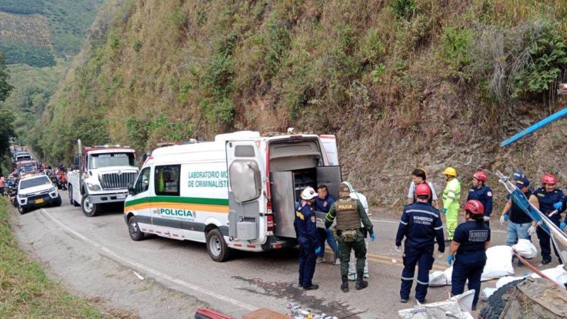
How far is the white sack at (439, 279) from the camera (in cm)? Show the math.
Endpoints: (429, 278), (446, 278)
Physical size ≈ 25.2 cm
Apparent size = 446 − 429 = 17 px
Focal length ≈ 440 px
Depth = focal length × physical size / apparent size = 440 × 25.2 / 17 = 652.2 cm
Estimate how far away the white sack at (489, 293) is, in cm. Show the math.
Endpoints: (495, 287), (482, 300)
Physical size ≈ 22.7 cm
Apparent size = √((495 − 482)² + (300 − 287)²) = 18 px
Depth = focal length × physical size / apparent size = 440 × 22.7 / 18 = 554.9 cm
